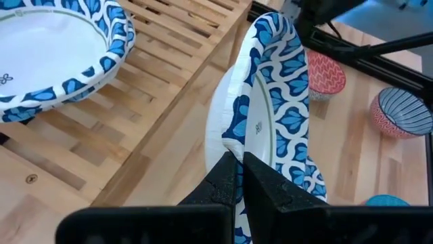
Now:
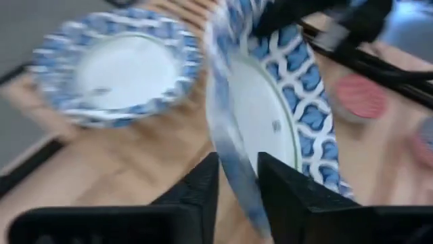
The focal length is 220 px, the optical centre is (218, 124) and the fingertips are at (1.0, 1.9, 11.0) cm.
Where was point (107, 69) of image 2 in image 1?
[11, 52]
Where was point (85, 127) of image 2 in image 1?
out of view
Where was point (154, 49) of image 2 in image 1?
[77, 26]
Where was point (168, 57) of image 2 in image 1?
[96, 36]
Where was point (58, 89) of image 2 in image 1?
out of view
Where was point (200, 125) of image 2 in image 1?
[138, 111]
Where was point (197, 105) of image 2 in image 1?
[129, 85]
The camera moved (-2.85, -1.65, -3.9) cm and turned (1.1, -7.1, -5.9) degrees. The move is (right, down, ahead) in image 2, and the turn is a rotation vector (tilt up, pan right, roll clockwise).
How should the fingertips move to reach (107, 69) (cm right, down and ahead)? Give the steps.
In image 1: (11, 52)
Lens distortion: small
Corrected for the turn = (11, 52) rotated by (-1.1, 7.1, 5.9) degrees = (65, 46)
Parallax in x = 65 - 107 = -42 px
Pixels from centre = 65 - 218 = -153 px
Depth = (focal length * move right - pixels from centre * move ahead) / parallax = (220 * (-2.85) - (-153) * (-3.9)) / (-42) = (-627 - 596.7) / (-42) = -1223.7 / (-42) = 29.1 cm
Right of the camera = (x - centre x) * depth / focal length = (107 - 218) * 29.1 / 220 = -14.7 cm
Down from the camera = (y - centre y) * depth / focal length = (69 - 124) * 29.1 / 220 = -7.3 cm
From the fingertips = (right, down, depth) - fingertips = (-14.7, -7.3, 29.1) - (1.0, 1.9, 11.0) = (-15.7, -9.2, 18.1) cm
Between the fingers? no
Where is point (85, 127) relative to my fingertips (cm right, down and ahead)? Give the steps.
In image 1: out of view, so can't triangulate
Estimated depth ~ 27.1 cm
Right of the camera = (x - centre x) * depth / focal length = (85 - 218) * 27.1 / 220 = -16.4 cm
Down from the camera = (y - centre y) * depth / focal length = (127 - 124) * 27.1 / 220 = 0.4 cm
From the fingertips = (right, down, depth) - fingertips = (-16.4, 0.4, 27.1) - (1.0, 1.9, 11.0) = (-17.4, -1.5, 16.1) cm
Between the fingers? no
